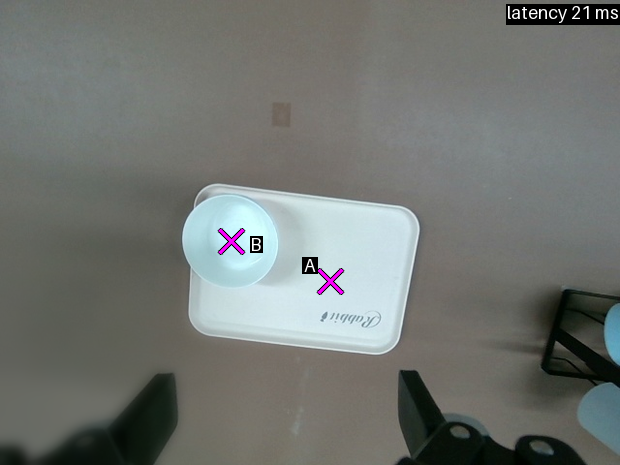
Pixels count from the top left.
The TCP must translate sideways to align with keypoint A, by 0.03 m right.
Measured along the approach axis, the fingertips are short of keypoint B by 0.35 m.
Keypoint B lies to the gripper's left.
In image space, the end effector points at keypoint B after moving up.
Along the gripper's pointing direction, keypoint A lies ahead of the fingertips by 0.37 m.
